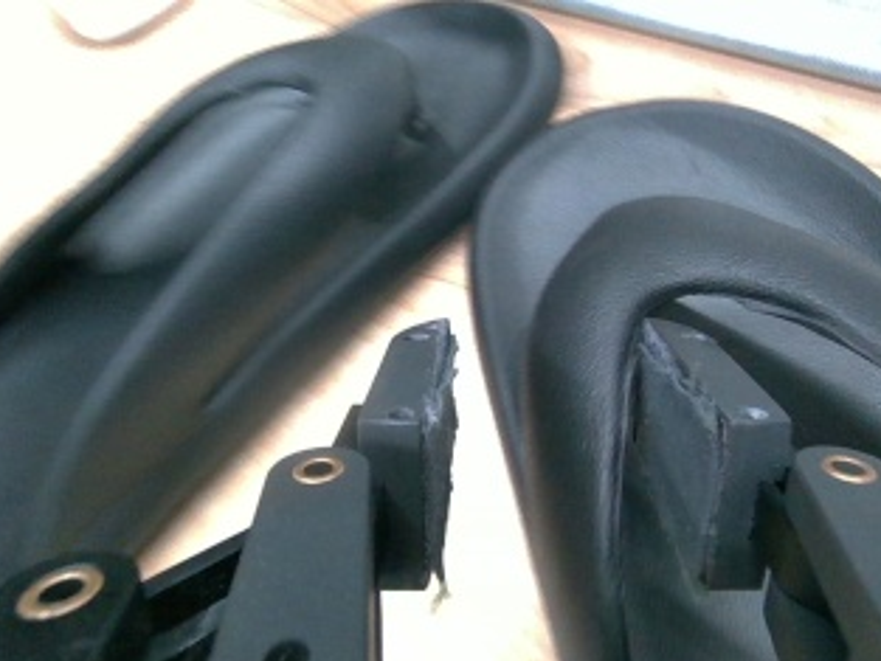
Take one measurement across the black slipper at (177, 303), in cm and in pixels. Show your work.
Actual size ≈ 8.9 cm
Edges: (74, 200), (277, 403)
Size in pixels = √((277 - 74)² + (403 - 200)²) = 287 px
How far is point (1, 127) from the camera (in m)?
0.30
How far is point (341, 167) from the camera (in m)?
0.16
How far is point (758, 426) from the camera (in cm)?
7.1
